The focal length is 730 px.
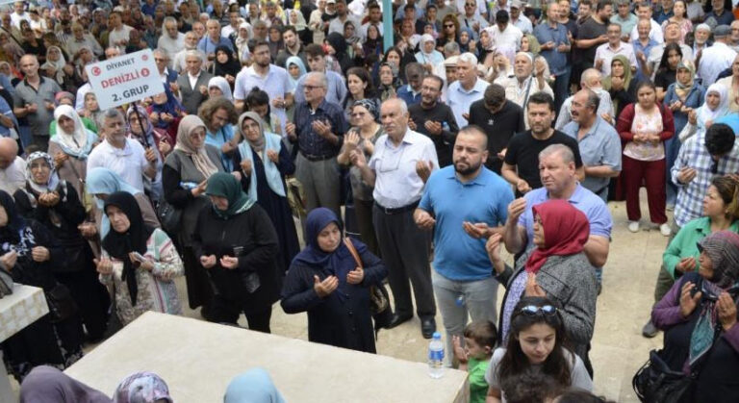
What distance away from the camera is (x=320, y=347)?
12.1 ft

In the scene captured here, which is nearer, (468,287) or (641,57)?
(468,287)

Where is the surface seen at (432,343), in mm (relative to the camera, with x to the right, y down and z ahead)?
(299, 675, 3461)

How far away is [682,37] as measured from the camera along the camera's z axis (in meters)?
10.5

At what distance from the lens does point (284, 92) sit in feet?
28.5

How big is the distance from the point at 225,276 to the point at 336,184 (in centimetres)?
202

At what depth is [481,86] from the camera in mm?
7742

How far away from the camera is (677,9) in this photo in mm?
10820

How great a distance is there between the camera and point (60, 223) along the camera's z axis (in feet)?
18.5

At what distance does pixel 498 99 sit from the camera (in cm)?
662

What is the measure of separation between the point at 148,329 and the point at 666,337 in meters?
2.84

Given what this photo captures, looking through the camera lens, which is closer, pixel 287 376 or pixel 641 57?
pixel 287 376

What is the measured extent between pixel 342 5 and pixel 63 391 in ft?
32.7

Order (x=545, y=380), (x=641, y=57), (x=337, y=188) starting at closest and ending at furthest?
1. (x=545, y=380)
2. (x=337, y=188)
3. (x=641, y=57)

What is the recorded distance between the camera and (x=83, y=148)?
269 inches

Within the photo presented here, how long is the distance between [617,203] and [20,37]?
32.9 ft

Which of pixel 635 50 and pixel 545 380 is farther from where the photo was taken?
pixel 635 50

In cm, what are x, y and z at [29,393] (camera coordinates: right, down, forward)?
(-154, 87, 331)

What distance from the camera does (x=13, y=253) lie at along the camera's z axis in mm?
4895

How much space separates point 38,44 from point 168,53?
2.11 metres

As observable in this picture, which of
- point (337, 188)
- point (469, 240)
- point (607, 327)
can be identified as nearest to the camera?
point (469, 240)

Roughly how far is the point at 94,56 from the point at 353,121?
7.97m

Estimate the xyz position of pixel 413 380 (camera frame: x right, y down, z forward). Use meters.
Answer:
(0.20, 0.83, 3.37)
